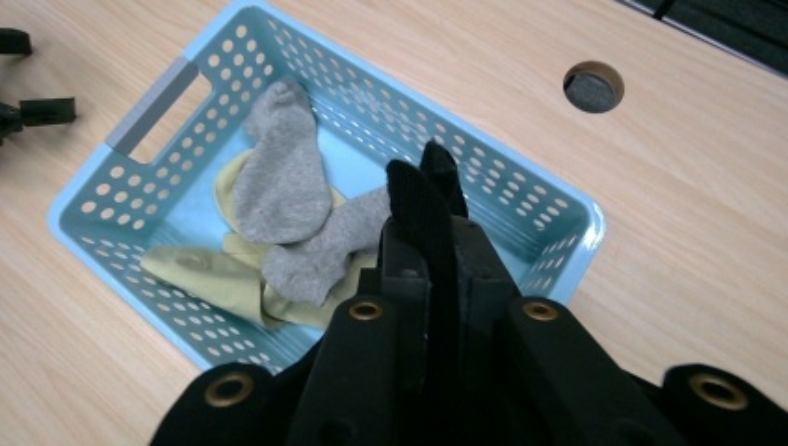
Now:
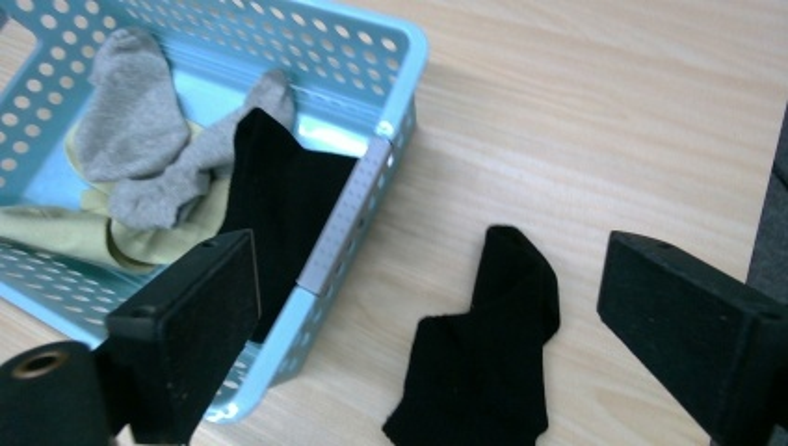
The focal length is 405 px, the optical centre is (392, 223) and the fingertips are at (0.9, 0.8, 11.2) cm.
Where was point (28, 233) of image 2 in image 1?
[198, 287]
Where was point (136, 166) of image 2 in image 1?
[289, 234]
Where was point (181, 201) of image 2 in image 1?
[332, 283]
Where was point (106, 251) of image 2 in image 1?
[259, 313]
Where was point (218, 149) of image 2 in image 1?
[365, 234]
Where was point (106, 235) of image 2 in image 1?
[260, 298]
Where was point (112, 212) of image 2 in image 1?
[267, 278]
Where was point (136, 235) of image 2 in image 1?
[281, 298]
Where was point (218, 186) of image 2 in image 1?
[355, 263]
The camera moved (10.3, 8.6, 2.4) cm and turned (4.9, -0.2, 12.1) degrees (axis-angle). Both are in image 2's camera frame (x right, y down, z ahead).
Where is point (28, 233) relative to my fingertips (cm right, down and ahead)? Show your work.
Match in image 1: (198, 287)
Lens distortion: small
Without the rotation = (198, 287) rotated by (-4.9, 0.2, -12.1) degrees = (217, 363)
Disparity in x = 217 - 28 = 189 px
Pixels from centre = 217 - 392 = -175 px
Depth = (focal length * move right - pixels from centre * move ahead) / disparity = (405 * 10.3 - (-175) * 2.4) / 189 = (4171.5 - (-420)) / 189 = 4591.5 / 189 = 24.3 cm
Right of the camera: about -22.1 cm
Down from the camera: about 0.6 cm
Offset = (right, down, depth) - fingertips = (-22.1, 0.6, 24.3) - (0.9, 0.8, 11.2) = (-23.0, -0.2, 13.1) cm
Is that point where the fingertips would close? no
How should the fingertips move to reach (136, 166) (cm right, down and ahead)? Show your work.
Match in image 1: (289, 234)
Lens distortion: small
Without the rotation = (289, 234) rotated by (-4.9, 0.2, -12.1) degrees = (298, 290)
Disparity in x = 298 - 136 = 162 px
Pixels from centre = 298 - 392 = -94 px
Depth = (focal length * move right - pixels from centre * move ahead) / disparity = (405 * 10.3 - (-94) * 2.4) / 162 = (4171.5 - (-225.6)) / 162 = 4397.1 / 162 = 27.1 cm
Right of the camera: about -17.3 cm
Down from the camera: about -3.9 cm
Offset = (right, down, depth) - fingertips = (-17.3, -3.9, 27.1) - (0.9, 0.8, 11.2) = (-18.2, -4.7, 15.9) cm
Is that point where the fingertips would close? no
